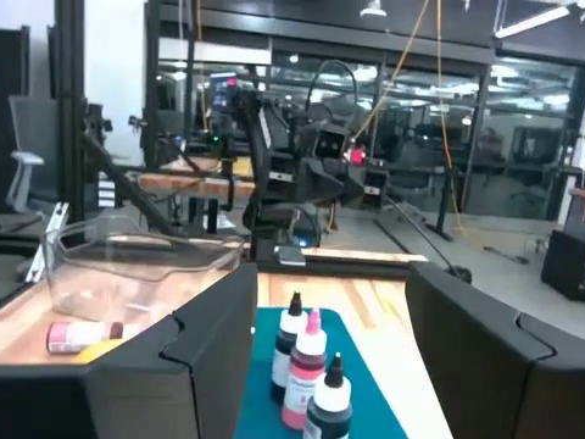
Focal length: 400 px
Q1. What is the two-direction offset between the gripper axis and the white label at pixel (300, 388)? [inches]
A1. Left by 0.5 in; down by 8.7 in.

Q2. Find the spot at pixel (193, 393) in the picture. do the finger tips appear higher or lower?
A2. Higher.

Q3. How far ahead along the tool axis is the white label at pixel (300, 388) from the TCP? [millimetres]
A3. 190 mm.

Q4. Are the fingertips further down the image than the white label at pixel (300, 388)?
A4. No.

